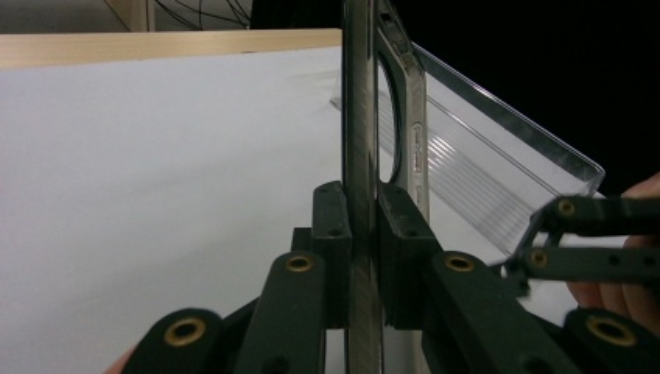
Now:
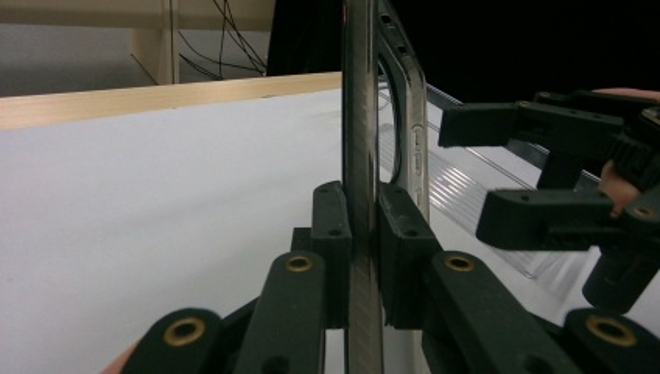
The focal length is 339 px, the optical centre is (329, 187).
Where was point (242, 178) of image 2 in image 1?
[217, 142]
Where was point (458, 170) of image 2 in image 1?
[443, 140]
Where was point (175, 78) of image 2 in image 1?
[150, 26]
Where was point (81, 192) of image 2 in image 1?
[33, 151]
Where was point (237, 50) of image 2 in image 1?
[219, 0]
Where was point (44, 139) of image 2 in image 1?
out of view
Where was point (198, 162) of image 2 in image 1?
[169, 123]
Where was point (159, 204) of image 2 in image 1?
[124, 168]
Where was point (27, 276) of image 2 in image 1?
out of view
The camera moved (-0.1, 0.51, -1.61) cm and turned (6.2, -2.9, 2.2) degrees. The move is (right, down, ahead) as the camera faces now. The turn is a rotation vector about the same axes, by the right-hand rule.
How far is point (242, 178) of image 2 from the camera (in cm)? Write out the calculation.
Match in image 1: (217, 142)
Lens distortion: small
Corrected for the turn = (217, 142) rotated by (-6.2, 2.9, -2.2) degrees = (236, 183)
Shift in x = 236 - 242 = -6 px, too small to triangulate
Estimated depth ≈ 31.3 cm
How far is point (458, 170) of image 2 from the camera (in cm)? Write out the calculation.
Match in image 1: (443, 140)
Lens distortion: small
Corrected for the turn = (443, 140) rotated by (-6.2, 2.9, -2.2) degrees = (460, 172)
Shift in x = 460 - 458 = 2 px, too small to triangulate
Estimated depth ≈ 39.3 cm
